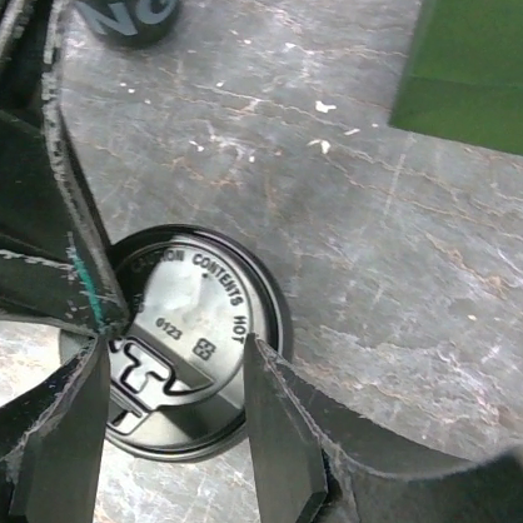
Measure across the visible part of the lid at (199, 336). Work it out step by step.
Physical span ≈ 8.3 cm
Edges: (199, 458), (200, 229)
Span in the image = √((200 - 199)² + (458 - 229)²) = 229 px
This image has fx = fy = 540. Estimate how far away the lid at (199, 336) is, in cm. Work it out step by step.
Depth = focal length × physical span / span in the image = 540 × 8.3 / 229 = 19.6 cm
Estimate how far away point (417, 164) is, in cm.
29.9
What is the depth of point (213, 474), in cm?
28.4
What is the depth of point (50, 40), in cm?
12.6
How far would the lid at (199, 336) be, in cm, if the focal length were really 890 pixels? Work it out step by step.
Depth = focal length × physical span / span in the image = 890 × 8.3 / 229 = 32.3 cm
